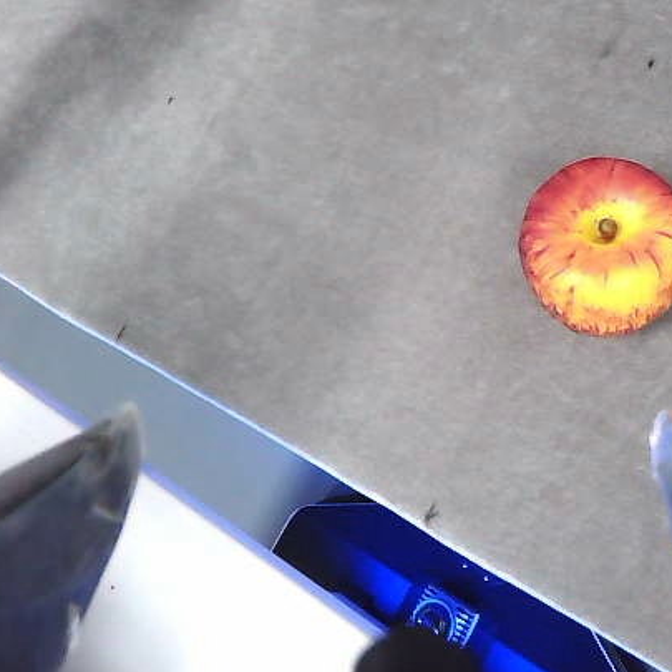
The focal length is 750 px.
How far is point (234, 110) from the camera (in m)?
0.471
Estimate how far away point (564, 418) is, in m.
0.339
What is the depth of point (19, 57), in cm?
56.5
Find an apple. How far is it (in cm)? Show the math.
Location: (606, 236)
Edge pixels: (605, 156), (605, 334)
Apparent size = 334 - 156 = 178 px
Actual size ≈ 7.3 cm
Distance = focal length * actual size / apparent size = 750 * 7.3 / 178 = 30.8 cm
